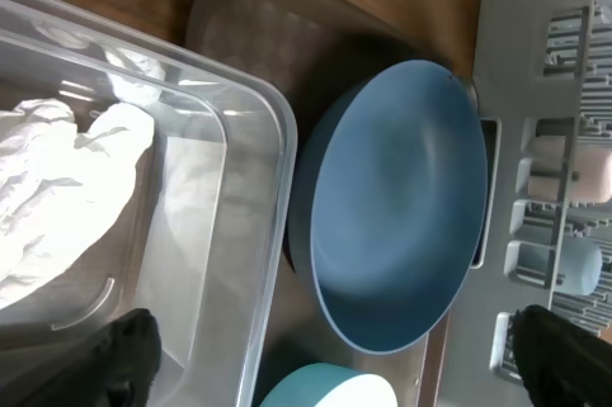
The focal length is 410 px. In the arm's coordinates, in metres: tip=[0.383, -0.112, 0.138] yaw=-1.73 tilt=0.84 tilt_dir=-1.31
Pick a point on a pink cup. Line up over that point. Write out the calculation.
Pink cup: pixel (591, 174)
Where the gripper would land: (117, 222)
Offset right in the image ~ 0.416 m
Offset up in the image ~ -0.003 m
Image right, in the arm's axes = (cos(yaw), sin(yaw)) = (cos(-1.73), sin(-1.73)) = (-0.159, -0.987)
Image up, in the arm's axes = (-sin(yaw), cos(yaw)) = (0.987, -0.159)
Move = offset right * image right + offset up * image up = 0.416 * (-0.159, -0.987) + (-0.003) * (0.987, -0.159) = (-0.069, -0.410) m
Target = tip + move = (0.383, -0.112) + (-0.069, -0.410) = (0.314, -0.522) m
Distance to move = sqrt((-0.069)**2 + (-0.410)**2) = 0.416 m
Already lined up (within 0.02 m)? 0.416 >= 0.02, so no
